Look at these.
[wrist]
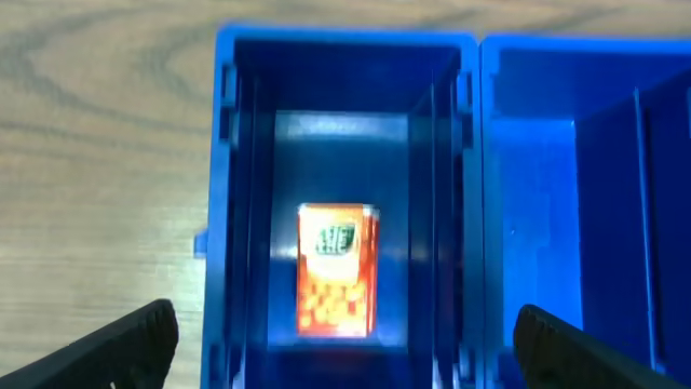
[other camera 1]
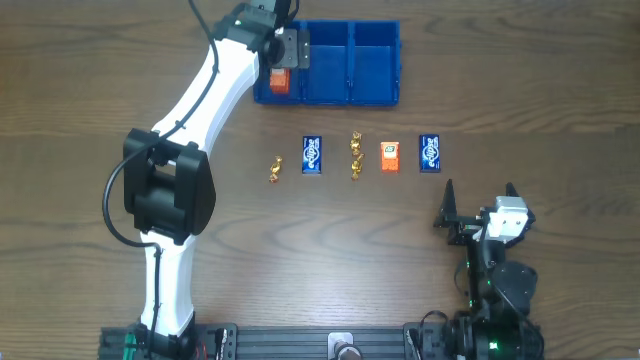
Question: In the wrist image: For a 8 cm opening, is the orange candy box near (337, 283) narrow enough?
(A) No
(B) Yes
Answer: B

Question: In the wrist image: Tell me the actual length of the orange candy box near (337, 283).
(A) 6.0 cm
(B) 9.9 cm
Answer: A

